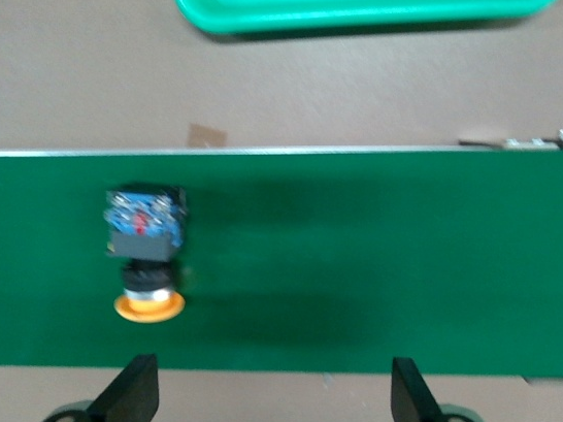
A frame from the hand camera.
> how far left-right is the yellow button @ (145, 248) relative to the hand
0.082 metres left
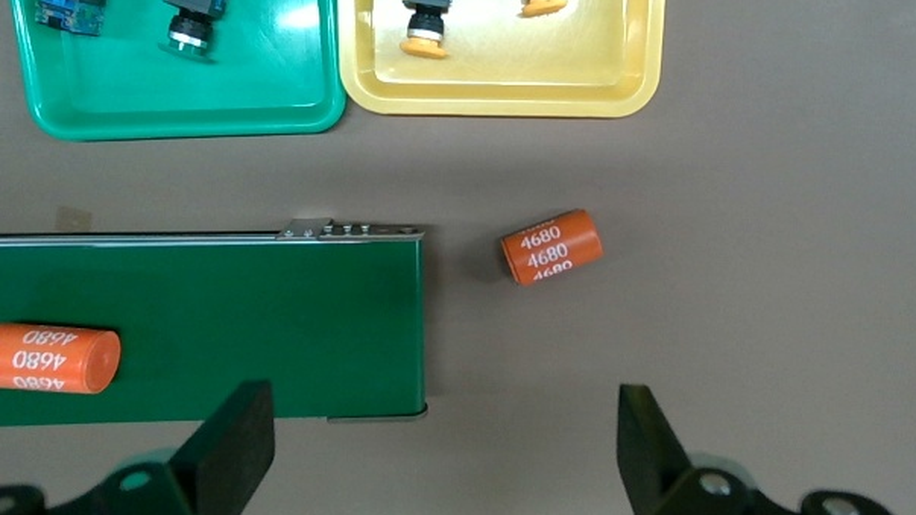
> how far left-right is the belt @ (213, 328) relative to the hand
0.206 metres left
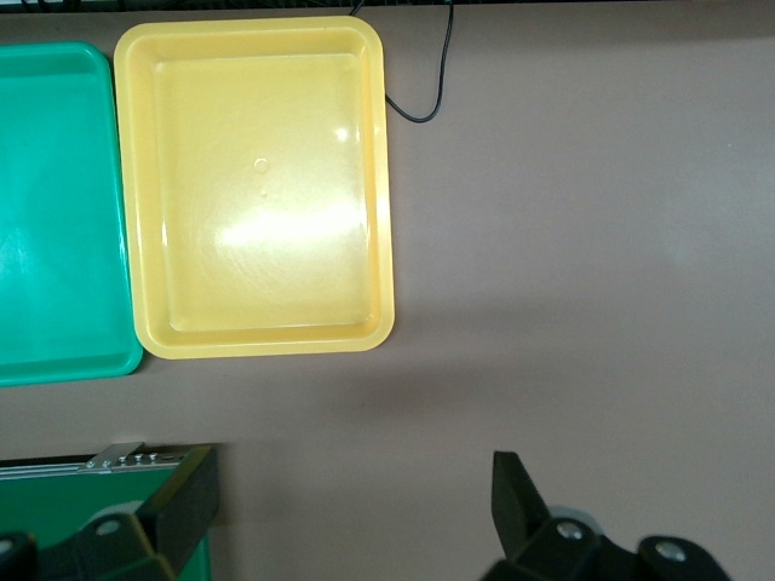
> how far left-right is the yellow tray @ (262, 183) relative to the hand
0.121 metres left
